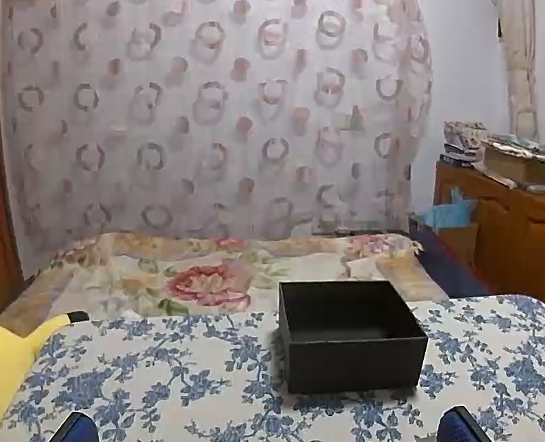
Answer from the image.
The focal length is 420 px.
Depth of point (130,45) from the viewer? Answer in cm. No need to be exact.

196

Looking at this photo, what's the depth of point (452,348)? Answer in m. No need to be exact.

0.43

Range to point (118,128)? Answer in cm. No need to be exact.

206

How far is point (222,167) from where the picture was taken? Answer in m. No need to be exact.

2.20

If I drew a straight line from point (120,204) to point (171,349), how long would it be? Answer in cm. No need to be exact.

188

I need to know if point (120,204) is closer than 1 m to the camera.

no

